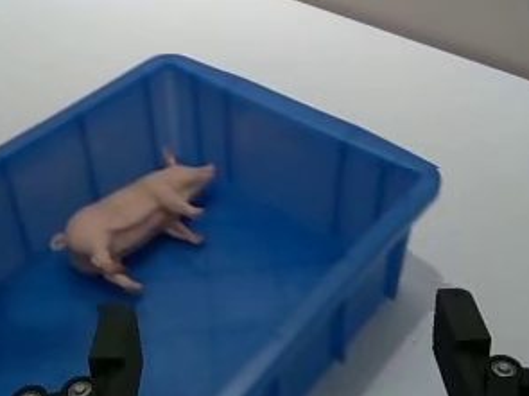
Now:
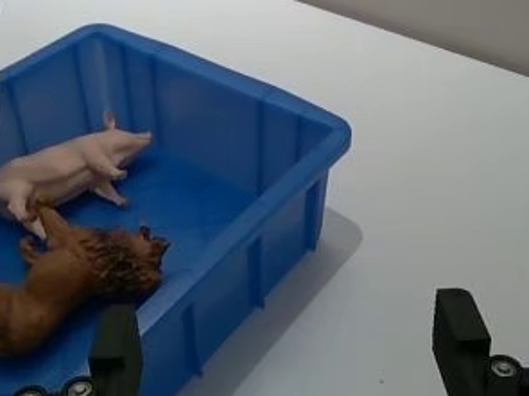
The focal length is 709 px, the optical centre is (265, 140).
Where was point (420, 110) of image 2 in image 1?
[501, 145]
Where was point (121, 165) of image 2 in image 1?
[192, 202]
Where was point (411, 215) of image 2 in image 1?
[497, 262]
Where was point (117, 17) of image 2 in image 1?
[182, 41]
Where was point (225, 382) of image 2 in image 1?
out of view
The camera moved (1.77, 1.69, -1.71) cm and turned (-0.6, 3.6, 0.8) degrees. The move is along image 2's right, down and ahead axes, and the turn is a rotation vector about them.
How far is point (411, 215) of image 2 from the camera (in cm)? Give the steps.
Same point in image 1: (497, 262)
Lens distortion: small
Without the rotation = (497, 262) rotated by (0.6, -3.6, -0.8) degrees = (450, 249)
Disparity in x = 450 - 411 = 39 px
Pixels from centre = 450 - 265 = 185 px
Depth = (focal length * move right - pixels from centre * move ahead) / disparity = (709 * 1.77 - 185 * (-1.71)) / 39 = (1254.93 - (-316.35)) / 39 = 1571.28 / 39 = 40.3 cm
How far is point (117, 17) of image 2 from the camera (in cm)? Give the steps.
Same point in image 1: (182, 41)
Lens distortion: small
Without the rotation = (182, 41) rotated by (0.6, -3.6, -0.8) degrees = (135, 34)
Disparity in x = 135 - 117 = 18 px
Pixels from centre = 135 - 265 = -130 px
Depth = (focal length * move right - pixels from centre * move ahead) / disparity = (709 * 1.77 - (-130) * (-1.71)) / 18 = (1254.93 - 222.3) / 18 = 1032.63 / 18 = 57.4 cm
